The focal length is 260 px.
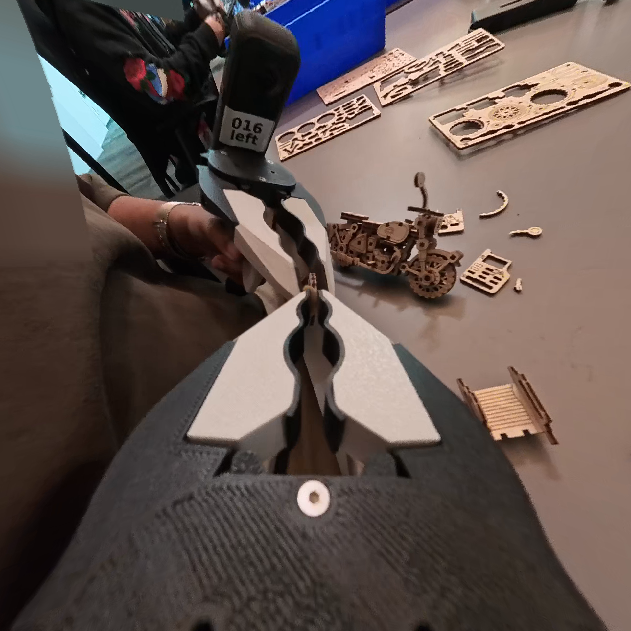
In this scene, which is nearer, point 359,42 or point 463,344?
point 463,344

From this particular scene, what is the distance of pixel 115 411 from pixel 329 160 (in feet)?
1.261

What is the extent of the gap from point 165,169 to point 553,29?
125.1 centimetres

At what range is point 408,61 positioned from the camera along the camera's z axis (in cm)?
45.4

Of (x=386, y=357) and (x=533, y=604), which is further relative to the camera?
(x=386, y=357)

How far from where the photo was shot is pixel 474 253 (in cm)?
22.7

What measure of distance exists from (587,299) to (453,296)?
0.082 metres

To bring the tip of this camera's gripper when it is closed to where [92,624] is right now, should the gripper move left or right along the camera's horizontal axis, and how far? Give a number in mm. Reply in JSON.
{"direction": "left", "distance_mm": 31}

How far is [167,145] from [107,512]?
1.299 m

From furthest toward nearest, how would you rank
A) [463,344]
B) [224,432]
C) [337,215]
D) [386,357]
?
[337,215]
[463,344]
[386,357]
[224,432]

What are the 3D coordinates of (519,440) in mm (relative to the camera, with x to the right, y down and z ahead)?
(119, 73, 154)

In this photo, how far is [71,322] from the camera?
0.515 ft

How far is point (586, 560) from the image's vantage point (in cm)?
12.4

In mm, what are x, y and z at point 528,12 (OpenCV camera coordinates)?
(315, -448, 392)

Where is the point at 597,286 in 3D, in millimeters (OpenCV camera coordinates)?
(194, -20, 182)

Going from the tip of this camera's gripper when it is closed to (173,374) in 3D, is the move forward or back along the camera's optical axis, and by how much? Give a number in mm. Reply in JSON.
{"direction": "forward", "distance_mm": 51}

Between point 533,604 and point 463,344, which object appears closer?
point 533,604

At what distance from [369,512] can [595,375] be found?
7.58 inches

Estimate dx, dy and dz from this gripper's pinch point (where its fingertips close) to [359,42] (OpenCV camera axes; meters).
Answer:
(0.083, -0.506, 0.351)

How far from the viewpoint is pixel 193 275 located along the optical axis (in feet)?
1.191

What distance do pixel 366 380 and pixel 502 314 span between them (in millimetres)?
168

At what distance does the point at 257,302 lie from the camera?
0.291 m

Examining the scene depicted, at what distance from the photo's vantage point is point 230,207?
175 millimetres

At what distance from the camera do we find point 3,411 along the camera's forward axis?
0.120 meters

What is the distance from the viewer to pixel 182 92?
86.5 cm

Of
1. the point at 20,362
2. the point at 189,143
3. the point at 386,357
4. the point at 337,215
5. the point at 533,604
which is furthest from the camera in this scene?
the point at 189,143

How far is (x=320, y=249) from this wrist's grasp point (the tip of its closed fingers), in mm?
41
